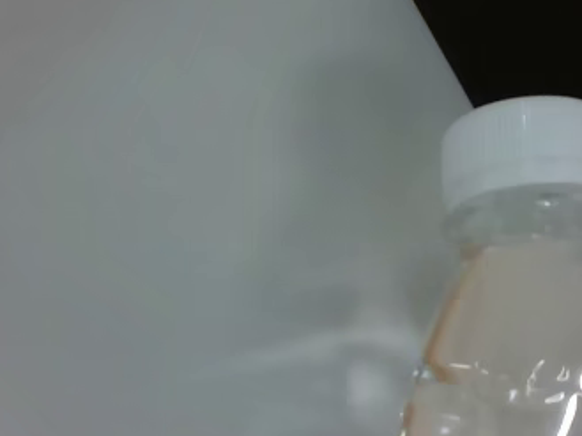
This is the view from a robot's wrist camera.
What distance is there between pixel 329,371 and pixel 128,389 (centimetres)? 4.7 cm
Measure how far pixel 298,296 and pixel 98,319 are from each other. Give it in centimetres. 4.8 cm
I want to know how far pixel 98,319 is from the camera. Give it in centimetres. 24.3 cm
